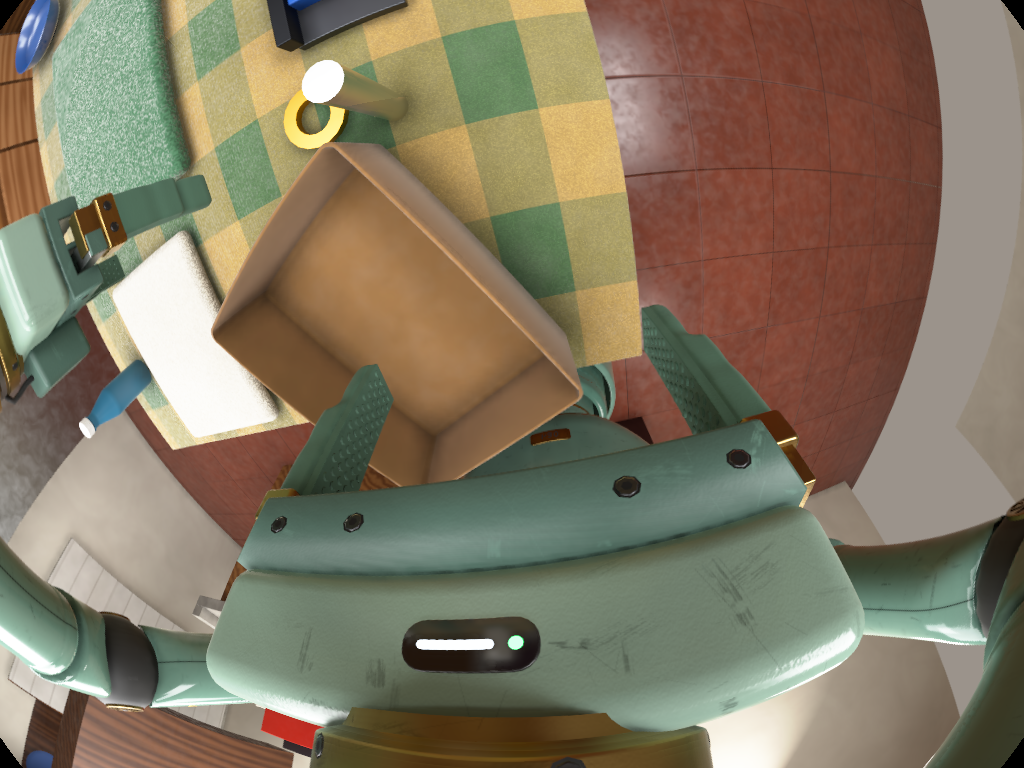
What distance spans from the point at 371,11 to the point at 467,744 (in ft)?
1.636

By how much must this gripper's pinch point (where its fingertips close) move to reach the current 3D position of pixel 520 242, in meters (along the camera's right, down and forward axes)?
(0.011, -0.152, 0.260)

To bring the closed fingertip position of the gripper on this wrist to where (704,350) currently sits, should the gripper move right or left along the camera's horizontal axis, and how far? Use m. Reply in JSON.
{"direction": "right", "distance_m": 0.061}

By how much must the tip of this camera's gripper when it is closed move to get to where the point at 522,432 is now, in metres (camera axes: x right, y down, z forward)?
(0.013, 0.065, 0.255)

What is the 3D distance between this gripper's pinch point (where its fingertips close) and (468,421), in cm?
37.7

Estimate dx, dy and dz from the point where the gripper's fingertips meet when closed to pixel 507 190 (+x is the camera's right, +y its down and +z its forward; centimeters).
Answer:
(-0.4, -20.3, 22.6)

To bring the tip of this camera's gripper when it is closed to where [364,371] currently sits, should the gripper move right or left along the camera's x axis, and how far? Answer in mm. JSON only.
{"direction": "left", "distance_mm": 60}

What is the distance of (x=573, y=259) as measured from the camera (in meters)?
0.424

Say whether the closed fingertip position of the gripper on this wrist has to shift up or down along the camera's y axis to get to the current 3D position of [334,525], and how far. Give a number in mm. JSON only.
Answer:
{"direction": "down", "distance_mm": 39}

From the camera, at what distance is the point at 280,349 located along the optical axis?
0.406 meters

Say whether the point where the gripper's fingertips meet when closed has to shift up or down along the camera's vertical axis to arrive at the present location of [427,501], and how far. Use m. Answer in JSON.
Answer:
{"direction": "down", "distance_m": 0.033}

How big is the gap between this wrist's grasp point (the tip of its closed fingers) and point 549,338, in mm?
240

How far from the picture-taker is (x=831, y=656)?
2.6 centimetres

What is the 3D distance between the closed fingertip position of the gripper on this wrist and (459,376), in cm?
36.5

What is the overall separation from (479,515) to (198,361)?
2.088 ft

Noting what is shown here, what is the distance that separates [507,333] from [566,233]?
0.479 feet

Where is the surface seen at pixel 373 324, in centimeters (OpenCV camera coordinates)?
(-18.1, -7.8, 46.2)

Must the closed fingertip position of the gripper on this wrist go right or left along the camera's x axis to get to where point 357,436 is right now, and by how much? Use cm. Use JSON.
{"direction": "left", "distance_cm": 5.4}

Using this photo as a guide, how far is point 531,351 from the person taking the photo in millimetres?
490

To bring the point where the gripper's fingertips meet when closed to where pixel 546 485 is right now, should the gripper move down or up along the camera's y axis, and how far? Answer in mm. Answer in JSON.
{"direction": "down", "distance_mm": 29}
